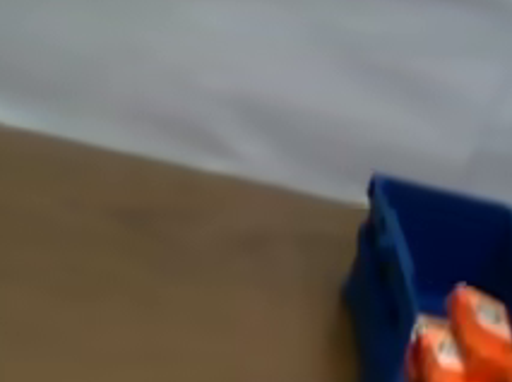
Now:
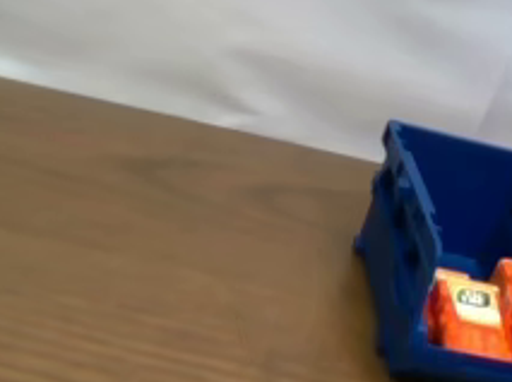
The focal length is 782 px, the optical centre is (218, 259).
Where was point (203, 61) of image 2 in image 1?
[193, 110]
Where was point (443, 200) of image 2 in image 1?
[424, 257]
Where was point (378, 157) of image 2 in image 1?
[363, 203]
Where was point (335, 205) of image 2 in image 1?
[321, 250]
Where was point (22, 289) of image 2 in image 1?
[17, 342]
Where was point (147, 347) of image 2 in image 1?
out of view
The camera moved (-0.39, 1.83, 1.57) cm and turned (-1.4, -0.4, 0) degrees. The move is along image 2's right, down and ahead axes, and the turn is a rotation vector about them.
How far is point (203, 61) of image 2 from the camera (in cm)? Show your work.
Same point in image 1: (193, 110)
Lens distortion: small
Corrected for the turn = (193, 110) rotated by (1.4, 0.4, 0) degrees = (198, 90)
Parallax in y = 90 - 61 = 29 px
Pixels from centre = 90 - 259 = -169 px
Depth = (focal length × move down - pixels from centre × move ahead) / parallax = (782 × 1.83 - (-169) × 1.57) / 29 = (1431.06 - (-265.33)) / 29 = 1696.39 / 29 = 58.5 cm
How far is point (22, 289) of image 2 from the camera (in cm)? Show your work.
Same point in image 1: (17, 342)
Lens distortion: small
Corrected for the turn = (17, 342) rotated by (1.4, 0.4, 0) degrees = (23, 323)
Parallax in y = 323 - 289 = 34 px
Pixels from centre = 323 - 259 = 64 px
Depth = (focal length × move down - pixels from centre × move ahead) / parallax = (782 × 1.83 - 64 × 1.57) / 34 = (1431.06 - 100.48) / 34 = 1330.58 / 34 = 39.1 cm
